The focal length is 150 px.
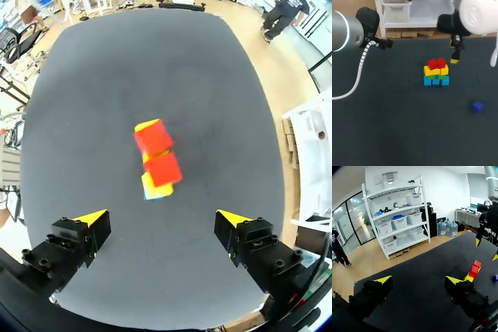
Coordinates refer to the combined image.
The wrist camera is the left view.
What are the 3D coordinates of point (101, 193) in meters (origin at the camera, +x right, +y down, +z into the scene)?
(-0.122, 0.052, 0.254)

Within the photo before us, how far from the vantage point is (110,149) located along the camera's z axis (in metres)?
0.262

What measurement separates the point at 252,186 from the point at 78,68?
516mm

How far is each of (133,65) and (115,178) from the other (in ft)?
0.864

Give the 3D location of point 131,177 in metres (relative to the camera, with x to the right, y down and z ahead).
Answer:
(-0.063, 0.021, 0.261)

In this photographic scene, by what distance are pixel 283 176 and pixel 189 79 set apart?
335 millimetres

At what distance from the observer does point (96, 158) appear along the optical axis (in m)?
0.259

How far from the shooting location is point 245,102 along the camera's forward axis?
0.292 metres

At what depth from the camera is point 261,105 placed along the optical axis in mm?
294

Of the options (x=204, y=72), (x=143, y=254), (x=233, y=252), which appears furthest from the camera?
(x=204, y=72)

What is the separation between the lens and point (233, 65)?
30.1 cm

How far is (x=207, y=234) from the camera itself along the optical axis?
0.858 feet

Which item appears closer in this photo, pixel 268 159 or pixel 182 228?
pixel 182 228

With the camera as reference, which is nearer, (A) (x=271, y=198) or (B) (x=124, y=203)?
(B) (x=124, y=203)

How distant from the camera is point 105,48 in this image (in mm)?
280

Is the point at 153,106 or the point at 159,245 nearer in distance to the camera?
the point at 159,245

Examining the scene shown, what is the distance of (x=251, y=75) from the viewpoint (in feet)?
0.991

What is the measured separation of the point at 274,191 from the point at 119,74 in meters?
0.456

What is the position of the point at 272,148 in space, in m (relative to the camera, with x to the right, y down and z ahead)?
(0.261, -0.041, 0.287)

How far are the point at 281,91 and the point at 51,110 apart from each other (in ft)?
6.807

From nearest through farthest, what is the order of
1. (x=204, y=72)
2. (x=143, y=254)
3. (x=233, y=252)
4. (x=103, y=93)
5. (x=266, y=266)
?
(x=266, y=266), (x=233, y=252), (x=143, y=254), (x=103, y=93), (x=204, y=72)

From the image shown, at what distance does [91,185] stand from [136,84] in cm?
23.0

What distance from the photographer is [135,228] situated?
253 mm
